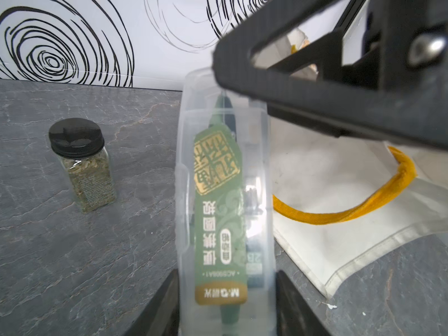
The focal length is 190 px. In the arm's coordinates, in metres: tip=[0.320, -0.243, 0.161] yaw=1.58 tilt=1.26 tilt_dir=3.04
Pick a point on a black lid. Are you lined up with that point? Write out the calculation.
Black lid: pixel (77, 137)
Going straight down, the gripper lands at: (229, 276)
Offset right in the image ≈ -0.135 m
Offset up in the image ≈ 0.114 m
Image right, in the arm's axes = (cos(yaw), sin(yaw)) = (cos(1.58), sin(1.58)) = (-0.009, 1.000)
Image up, in the arm's axes = (-sin(yaw), cos(yaw)) = (-1.000, -0.009)
Move = offset right × image right + offset up × image up = -0.135 × (-0.009, 1.000) + 0.114 × (-1.000, -0.009) = (-0.113, -0.136) m
Target = tip + move = (0.320, -0.243) + (-0.113, -0.136) = (0.207, -0.379) m
Distance to move = √((-0.113)² + (-0.136)²) = 0.177 m
Lined up (within 0.02 m)? 0.177 ≥ 0.02, so no
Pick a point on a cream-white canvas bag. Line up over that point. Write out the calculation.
Cream-white canvas bag: pixel (325, 180)
Going straight down, the gripper lands at: (229, 276)
Offset right in the image ≈ 0.165 m
Offset up in the image ≈ 0.150 m
Image right, in the arm's axes = (cos(yaw), sin(yaw)) = (cos(1.58), sin(1.58)) = (-0.009, 1.000)
Image up, in the arm's axes = (-sin(yaw), cos(yaw)) = (-1.000, -0.009)
Move = offset right × image right + offset up × image up = 0.165 × (-0.009, 1.000) + 0.150 × (-1.000, -0.009) = (-0.151, 0.164) m
Target = tip + move = (0.320, -0.243) + (-0.151, 0.164) = (0.169, -0.079) m
Distance to move = √((-0.151)² + 0.164²) = 0.223 m
Already lined up (within 0.02 m)? 0.223 ≥ 0.02, so no
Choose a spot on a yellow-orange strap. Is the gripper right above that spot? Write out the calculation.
Yellow-orange strap: pixel (368, 211)
Going straight down, the gripper lands at: (229, 276)
Offset right in the image ≈ 0.154 m
Offset up in the image ≈ 0.075 m
Image right, in the arm's axes = (cos(yaw), sin(yaw)) = (cos(1.58), sin(1.58)) = (-0.009, 1.000)
Image up, in the arm's axes = (-sin(yaw), cos(yaw)) = (-1.000, -0.009)
Move = offset right × image right + offset up × image up = 0.154 × (-0.009, 1.000) + 0.075 × (-1.000, -0.009) = (-0.076, 0.153) m
Target = tip + move = (0.320, -0.243) + (-0.076, 0.153) = (0.244, -0.090) m
Distance to move = √((-0.076)² + 0.153²) = 0.171 m
Lined up (within 0.02 m)? 0.171 ≥ 0.02, so no
